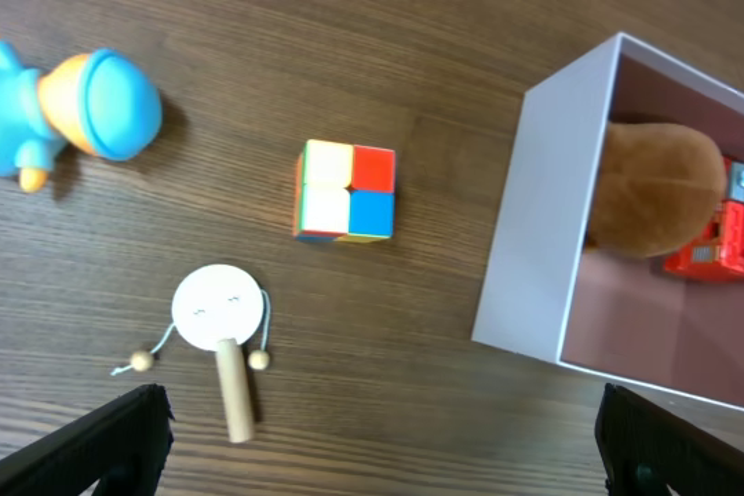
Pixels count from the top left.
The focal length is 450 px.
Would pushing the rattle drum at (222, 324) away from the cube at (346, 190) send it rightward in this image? no
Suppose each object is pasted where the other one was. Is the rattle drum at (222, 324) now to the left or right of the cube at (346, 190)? right
